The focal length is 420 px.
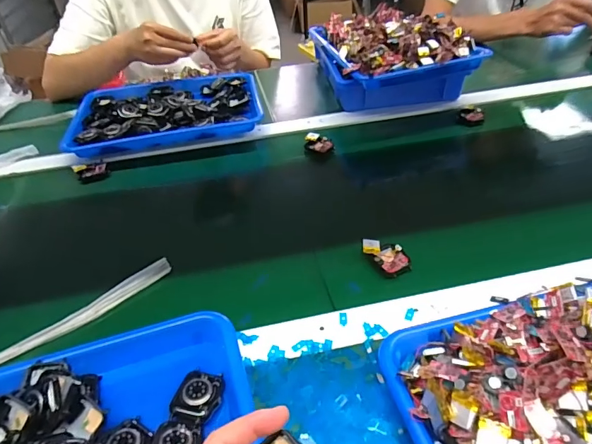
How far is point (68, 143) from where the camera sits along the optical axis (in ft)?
2.21

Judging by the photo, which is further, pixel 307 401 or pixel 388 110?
pixel 388 110

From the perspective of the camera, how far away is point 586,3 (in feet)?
2.75

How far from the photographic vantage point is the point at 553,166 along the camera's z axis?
1.16m

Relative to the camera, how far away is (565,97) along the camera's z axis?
3.190 feet

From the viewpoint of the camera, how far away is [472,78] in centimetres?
86.6

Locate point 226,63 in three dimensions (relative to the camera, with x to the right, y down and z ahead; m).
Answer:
(-0.139, -0.315, 0.841)

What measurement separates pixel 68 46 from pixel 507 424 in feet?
3.14

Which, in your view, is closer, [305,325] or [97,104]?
[305,325]

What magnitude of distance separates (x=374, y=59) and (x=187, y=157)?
1.195 ft

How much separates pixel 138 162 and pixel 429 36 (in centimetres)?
53.3

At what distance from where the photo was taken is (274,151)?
778 millimetres

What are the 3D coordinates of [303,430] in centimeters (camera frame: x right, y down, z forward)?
(0.6, 17.1, 34.6)

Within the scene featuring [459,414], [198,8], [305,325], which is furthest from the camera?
[198,8]

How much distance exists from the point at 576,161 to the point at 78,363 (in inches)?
48.52

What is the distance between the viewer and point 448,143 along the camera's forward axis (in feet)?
2.62

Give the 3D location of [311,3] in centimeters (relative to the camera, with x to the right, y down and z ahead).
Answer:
(8.8, -120.1, 232.0)

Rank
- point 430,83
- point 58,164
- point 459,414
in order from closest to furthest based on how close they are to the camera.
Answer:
point 459,414, point 58,164, point 430,83

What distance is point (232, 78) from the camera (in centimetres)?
82.9

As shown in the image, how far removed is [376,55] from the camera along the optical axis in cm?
68.7

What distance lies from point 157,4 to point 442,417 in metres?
0.94

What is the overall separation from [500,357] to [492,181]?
1.04 meters

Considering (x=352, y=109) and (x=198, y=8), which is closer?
(x=352, y=109)
